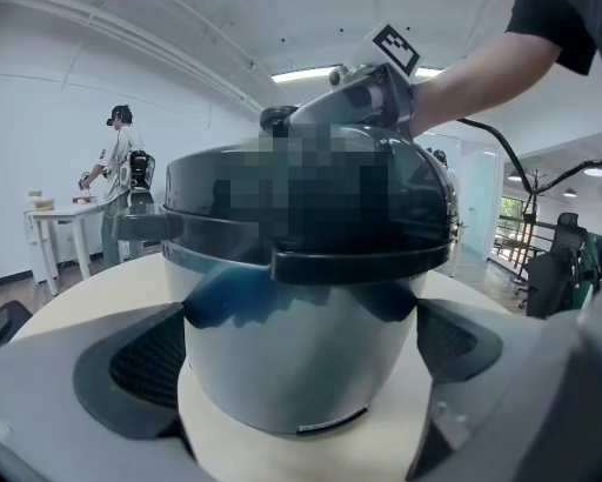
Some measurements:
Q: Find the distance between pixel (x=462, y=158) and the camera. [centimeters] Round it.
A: 250
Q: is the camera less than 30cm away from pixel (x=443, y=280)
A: Nope.
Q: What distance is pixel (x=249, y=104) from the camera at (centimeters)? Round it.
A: 299
